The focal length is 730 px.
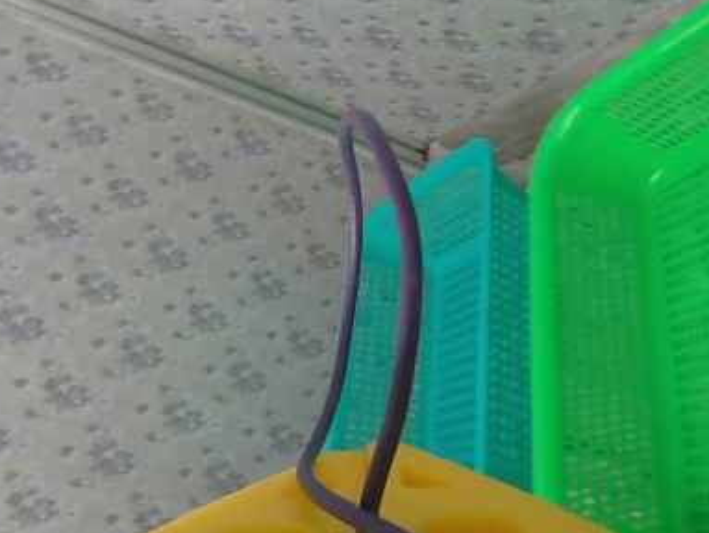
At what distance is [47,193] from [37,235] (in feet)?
0.162

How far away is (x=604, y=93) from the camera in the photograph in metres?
0.534

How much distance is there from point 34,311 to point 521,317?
0.510 metres

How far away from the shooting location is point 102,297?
31.98 inches

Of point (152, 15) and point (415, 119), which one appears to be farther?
point (415, 119)

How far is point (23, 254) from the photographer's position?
0.782 meters

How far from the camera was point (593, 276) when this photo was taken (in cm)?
54.9

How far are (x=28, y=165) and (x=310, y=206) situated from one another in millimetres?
342

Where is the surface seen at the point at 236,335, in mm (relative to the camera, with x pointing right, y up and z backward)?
(-142, -82, -877)

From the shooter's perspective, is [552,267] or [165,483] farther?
[165,483]

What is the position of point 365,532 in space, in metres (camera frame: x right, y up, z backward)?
(0.001, -0.024, -0.068)

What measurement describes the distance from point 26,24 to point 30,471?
49.5 centimetres

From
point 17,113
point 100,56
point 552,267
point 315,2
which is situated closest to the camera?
point 552,267

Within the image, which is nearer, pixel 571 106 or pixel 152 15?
pixel 571 106

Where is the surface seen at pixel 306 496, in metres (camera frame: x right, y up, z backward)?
(-0.005, -0.024, -0.078)

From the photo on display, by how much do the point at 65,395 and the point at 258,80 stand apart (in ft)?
1.435

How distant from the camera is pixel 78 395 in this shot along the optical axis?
2.581 ft

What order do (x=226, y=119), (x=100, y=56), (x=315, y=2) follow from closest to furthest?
(x=315, y=2)
(x=100, y=56)
(x=226, y=119)

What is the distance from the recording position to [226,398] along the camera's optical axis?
2.818 feet

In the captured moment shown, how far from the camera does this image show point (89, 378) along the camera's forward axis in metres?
0.794

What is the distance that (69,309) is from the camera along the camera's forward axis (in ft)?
2.609

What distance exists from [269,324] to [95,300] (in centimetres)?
20.7

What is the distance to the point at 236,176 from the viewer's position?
0.907 metres
